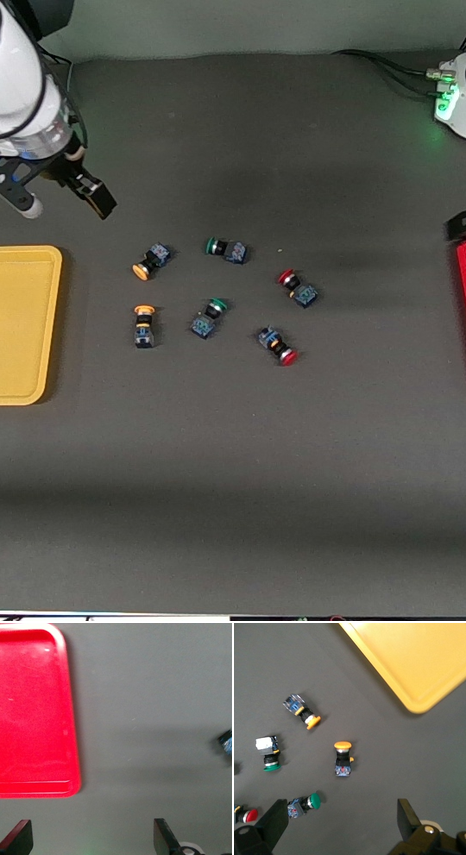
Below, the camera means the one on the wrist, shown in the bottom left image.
How far to the left or right of where the gripper is pointing is the red tray seen at 9,714 (millimetres)? Answer in JSON. Positive means right.
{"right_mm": -187}
Along the gripper's forward direction, how far do the fingertips have left to the red tray seen at 9,714 (millimetres)? Answer in JSON.
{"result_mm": 265}
